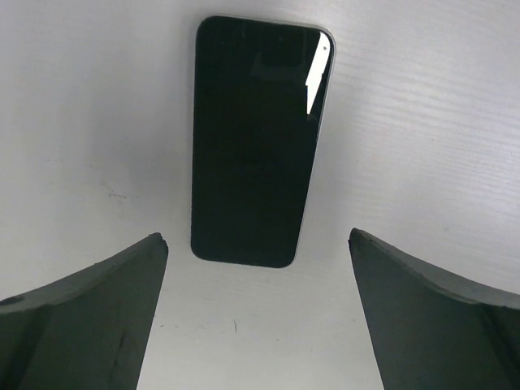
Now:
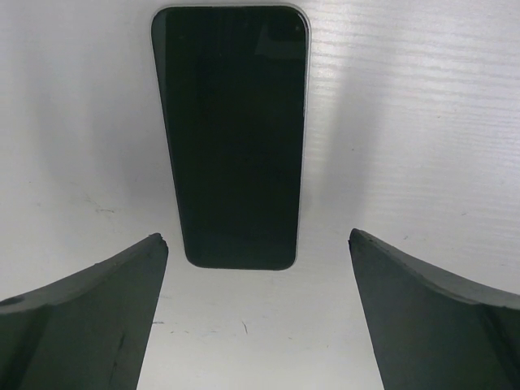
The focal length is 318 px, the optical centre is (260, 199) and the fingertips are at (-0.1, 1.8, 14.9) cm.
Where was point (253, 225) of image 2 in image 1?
[260, 222]
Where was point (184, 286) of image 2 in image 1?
[181, 279]
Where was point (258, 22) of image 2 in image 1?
[293, 39]
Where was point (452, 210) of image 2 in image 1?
[436, 224]
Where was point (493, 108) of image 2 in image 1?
[478, 137]
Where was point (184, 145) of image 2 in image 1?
[205, 141]
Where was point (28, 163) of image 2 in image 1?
[50, 142]
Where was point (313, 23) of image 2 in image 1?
[338, 46]
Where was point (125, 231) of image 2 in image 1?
[134, 218]
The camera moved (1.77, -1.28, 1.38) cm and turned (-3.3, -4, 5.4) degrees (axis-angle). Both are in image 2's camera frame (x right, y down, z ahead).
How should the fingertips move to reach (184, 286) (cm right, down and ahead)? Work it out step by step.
Same point in image 1: (181, 279)
Lens distortion: small
Without the rotation = (181, 279) rotated by (3.3, 4, -5.4) degrees = (212, 265)
Shift in x = 212 - 184 = 28 px
Pixels from centre = 212 - 260 = -48 px
Depth = (focal length * move right - pixels from centre * move ahead) / shift = (318 * 1.77 - (-48) * 1.38) / 28 = (562.86 - (-66.24)) / 28 = 629.1 / 28 = 22.5 cm
Right of the camera = (x - centre x) * depth / focal length = (184 - 260) * 22.5 / 318 = -5.4 cm
Down from the camera = (y - centre y) * depth / focal length = (286 - 199) * 22.5 / 318 = 6.2 cm
From the fingertips = (right, down, depth) - fingertips = (-5.4, 6.2, 22.5) - (-0.1, 1.8, 14.9) = (-5.3, 4.4, 7.6) cm
Between the fingers? no
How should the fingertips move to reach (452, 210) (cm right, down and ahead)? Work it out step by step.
Same point in image 1: (436, 224)
Lens distortion: small
Without the rotation = (436, 224) rotated by (3.3, 4, -5.4) degrees = (467, 188)
Shift in y = 188 - 210 = -22 px
Pixels from centre = 188 - 199 = -11 px
Depth = (focal length * move down - pixels from centre * move ahead) / shift = (318 * (-1.28) - (-11) * 1.38) / (-22) = (-407.04 - (-15.18)) / (-22) = -391.86 / (-22) = 17.8 cm
Right of the camera = (x - centre x) * depth / focal length = (452 - 260) * 17.8 / 318 = 10.7 cm
Down from the camera = (y - centre y) * depth / focal length = (210 - 199) * 17.8 / 318 = 0.6 cm
From the fingertips = (right, down, depth) - fingertips = (10.7, 0.6, 17.8) - (-0.1, 1.8, 14.9) = (10.8, -1.2, 2.9) cm
Between the fingers? no
